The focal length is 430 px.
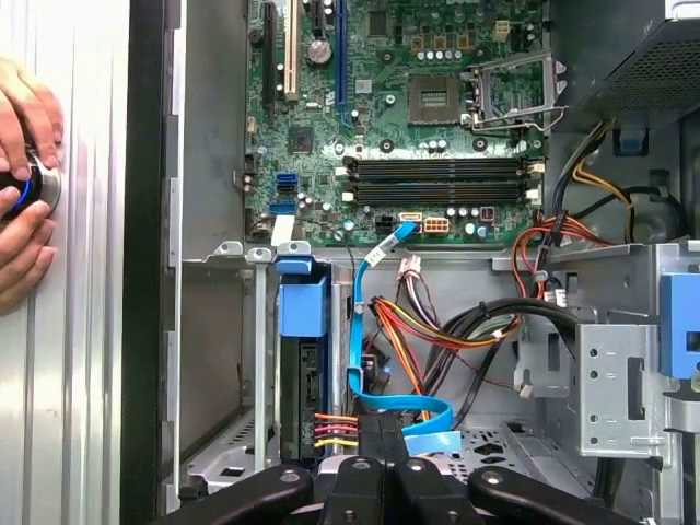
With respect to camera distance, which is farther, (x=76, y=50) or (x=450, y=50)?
(x=76, y=50)

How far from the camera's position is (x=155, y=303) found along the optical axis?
0.210 metres

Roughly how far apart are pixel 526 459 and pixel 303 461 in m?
0.153

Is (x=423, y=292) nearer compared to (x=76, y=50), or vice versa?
(x=423, y=292)

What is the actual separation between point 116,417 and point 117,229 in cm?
17.5

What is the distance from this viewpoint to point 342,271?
0.273m

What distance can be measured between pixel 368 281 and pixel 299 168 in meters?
0.112

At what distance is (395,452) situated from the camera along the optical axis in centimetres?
13.0

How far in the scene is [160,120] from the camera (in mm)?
212

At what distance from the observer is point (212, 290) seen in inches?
12.30

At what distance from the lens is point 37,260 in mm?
394

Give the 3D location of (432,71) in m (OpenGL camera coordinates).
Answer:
(0.068, 0.163, -0.356)

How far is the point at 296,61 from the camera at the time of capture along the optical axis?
0.356 m

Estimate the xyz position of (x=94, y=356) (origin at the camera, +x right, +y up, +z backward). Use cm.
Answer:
(-23.9, -8.2, -40.1)

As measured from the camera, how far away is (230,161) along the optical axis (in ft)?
1.133

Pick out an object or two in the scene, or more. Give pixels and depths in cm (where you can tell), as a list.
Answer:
- disk (301, 384): 22.2 cm
- blue flat cable (411, 403)

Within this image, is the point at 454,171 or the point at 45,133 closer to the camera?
the point at 454,171

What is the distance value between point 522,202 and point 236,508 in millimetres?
318
